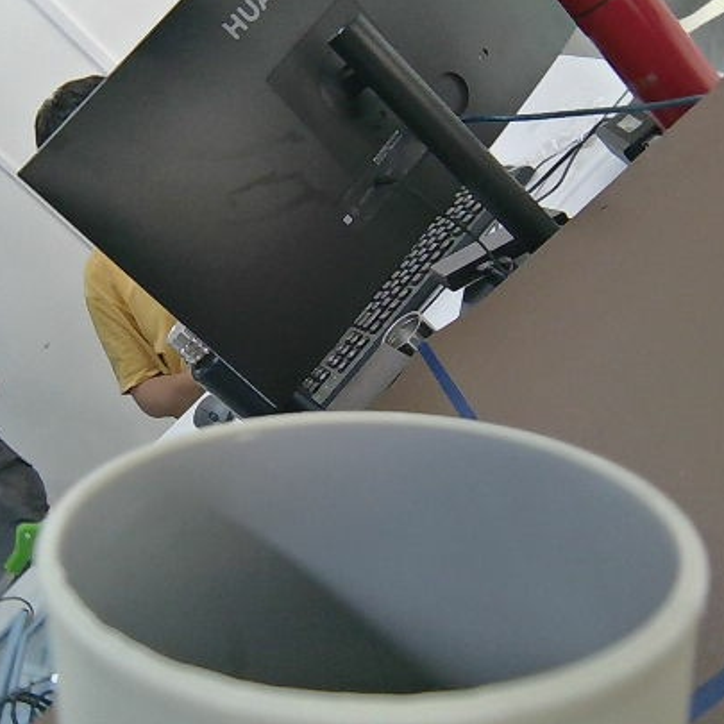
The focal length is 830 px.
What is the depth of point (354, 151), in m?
0.782
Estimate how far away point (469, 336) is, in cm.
67.6
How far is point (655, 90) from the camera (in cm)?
73.2
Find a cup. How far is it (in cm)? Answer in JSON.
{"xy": [324, 583], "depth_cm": 14.6}
